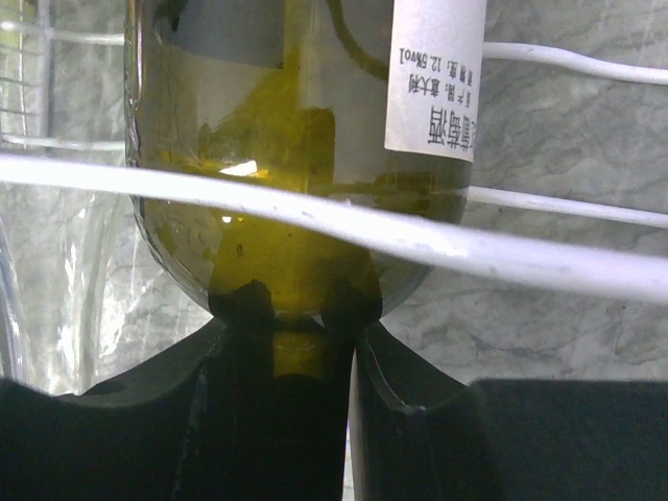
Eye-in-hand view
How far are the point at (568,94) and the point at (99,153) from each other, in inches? ~7.0 inches.
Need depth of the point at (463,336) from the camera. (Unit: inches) ~6.4 inches.
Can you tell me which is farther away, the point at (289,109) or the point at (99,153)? The point at (99,153).
